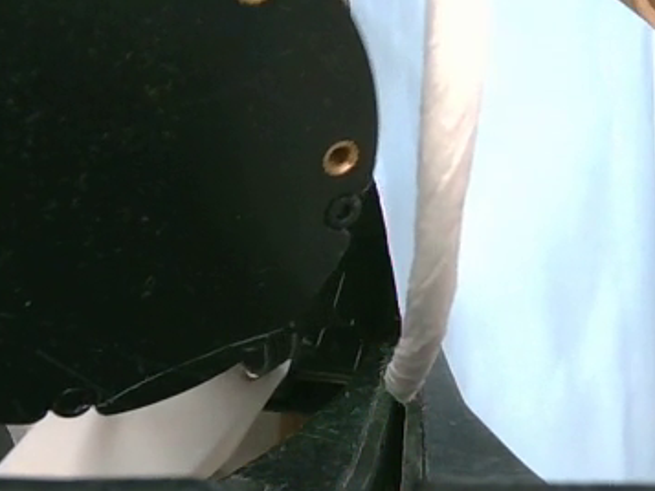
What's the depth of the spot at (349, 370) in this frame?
0.163 metres

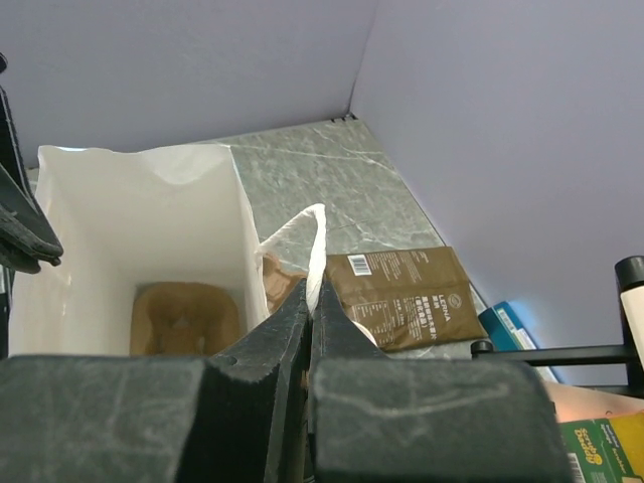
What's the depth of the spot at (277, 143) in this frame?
0.873 metres

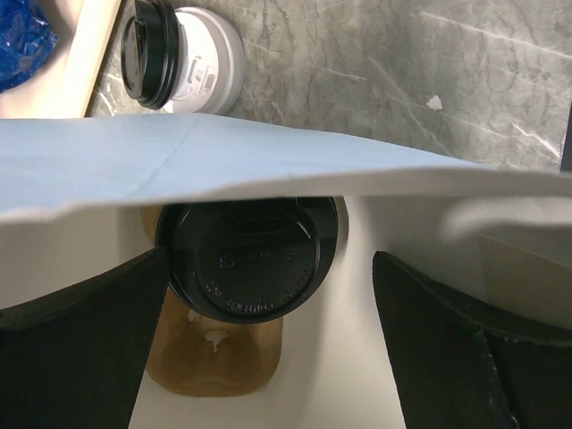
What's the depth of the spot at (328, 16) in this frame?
0.249 metres

